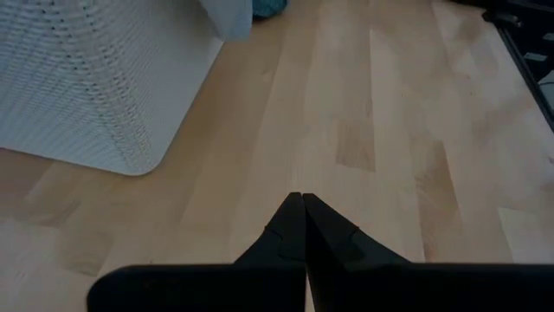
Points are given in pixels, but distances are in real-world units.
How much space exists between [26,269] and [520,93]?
0.598 meters

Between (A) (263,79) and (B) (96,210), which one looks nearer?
(B) (96,210)

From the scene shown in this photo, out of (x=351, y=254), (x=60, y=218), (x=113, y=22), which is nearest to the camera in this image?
(x=351, y=254)

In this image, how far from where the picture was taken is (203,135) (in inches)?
11.08

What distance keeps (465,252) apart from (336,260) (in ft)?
0.811

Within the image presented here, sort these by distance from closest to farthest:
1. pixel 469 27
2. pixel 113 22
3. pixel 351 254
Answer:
pixel 351 254
pixel 113 22
pixel 469 27

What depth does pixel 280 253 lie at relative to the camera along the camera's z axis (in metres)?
0.062

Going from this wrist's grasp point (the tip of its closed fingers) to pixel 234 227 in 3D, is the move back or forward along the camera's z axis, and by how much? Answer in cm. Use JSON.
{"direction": "forward", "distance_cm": 12.2}

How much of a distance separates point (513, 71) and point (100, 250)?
59.4 centimetres

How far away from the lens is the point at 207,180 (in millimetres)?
252

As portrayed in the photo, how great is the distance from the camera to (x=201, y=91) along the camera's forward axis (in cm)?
31.7

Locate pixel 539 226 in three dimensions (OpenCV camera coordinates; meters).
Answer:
(0.258, 0.067, 0.275)

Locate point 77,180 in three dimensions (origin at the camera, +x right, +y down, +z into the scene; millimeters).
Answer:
(-171, 18, 236)

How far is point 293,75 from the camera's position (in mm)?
355

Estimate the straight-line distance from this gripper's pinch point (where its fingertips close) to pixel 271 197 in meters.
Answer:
0.144

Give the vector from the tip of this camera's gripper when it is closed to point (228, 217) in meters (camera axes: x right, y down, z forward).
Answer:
(-0.052, 0.030, 0.126)

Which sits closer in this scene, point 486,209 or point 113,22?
point 113,22

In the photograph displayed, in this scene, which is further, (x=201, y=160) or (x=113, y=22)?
(x=201, y=160)

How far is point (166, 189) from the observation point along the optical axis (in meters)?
0.242

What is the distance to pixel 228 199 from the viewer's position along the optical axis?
245 mm

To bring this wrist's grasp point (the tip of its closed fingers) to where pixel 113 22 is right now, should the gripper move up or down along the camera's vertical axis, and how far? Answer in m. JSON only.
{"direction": "up", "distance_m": 0.092}

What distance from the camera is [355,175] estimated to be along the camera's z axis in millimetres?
279

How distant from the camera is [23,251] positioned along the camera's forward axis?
20.0cm

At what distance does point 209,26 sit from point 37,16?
0.602 feet

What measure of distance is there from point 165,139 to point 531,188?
0.381 metres

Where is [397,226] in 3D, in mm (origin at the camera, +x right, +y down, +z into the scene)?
(107, 61, 252)
